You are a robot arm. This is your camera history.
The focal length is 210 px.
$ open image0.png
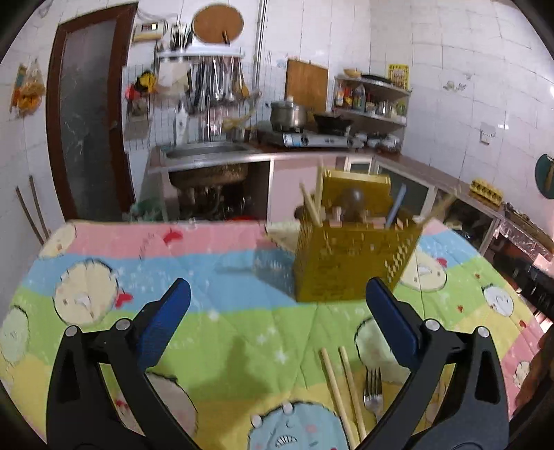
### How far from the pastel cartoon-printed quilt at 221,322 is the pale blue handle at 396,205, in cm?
about 29 centimetres

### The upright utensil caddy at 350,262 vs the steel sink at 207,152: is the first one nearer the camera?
yes

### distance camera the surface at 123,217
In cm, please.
about 109 centimetres

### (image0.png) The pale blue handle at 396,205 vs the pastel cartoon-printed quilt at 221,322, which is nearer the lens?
the pastel cartoon-printed quilt

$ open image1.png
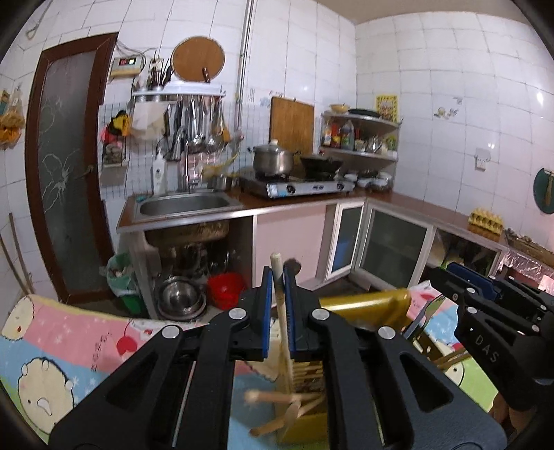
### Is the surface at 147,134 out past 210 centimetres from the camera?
no

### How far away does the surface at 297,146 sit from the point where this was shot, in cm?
about 170 centimetres

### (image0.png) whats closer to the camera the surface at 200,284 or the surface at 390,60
the surface at 200,284

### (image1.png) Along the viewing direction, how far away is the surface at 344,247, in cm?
about 154 centimetres

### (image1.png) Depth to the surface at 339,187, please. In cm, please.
about 140 centimetres

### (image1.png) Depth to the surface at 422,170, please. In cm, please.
about 156 centimetres

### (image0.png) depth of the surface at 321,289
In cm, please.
about 27 centimetres

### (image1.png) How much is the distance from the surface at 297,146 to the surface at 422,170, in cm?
about 114 centimetres

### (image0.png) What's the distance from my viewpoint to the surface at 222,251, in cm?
about 36 centimetres

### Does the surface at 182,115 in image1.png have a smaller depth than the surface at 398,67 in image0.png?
yes

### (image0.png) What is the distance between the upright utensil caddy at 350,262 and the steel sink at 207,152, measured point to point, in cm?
about 102 centimetres

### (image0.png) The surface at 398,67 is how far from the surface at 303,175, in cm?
about 168 centimetres

